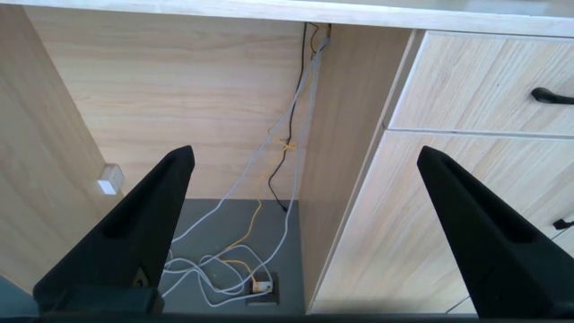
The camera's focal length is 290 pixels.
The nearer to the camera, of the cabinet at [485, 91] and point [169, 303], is the cabinet at [485, 91].
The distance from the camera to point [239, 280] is 42.6 inches.
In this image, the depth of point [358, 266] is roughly 27.5 inches.
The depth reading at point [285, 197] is 50.5 inches.
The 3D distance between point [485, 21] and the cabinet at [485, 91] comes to 3.5 inches.
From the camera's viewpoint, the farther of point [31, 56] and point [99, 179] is point [99, 179].
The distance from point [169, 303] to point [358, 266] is 26.9 inches.
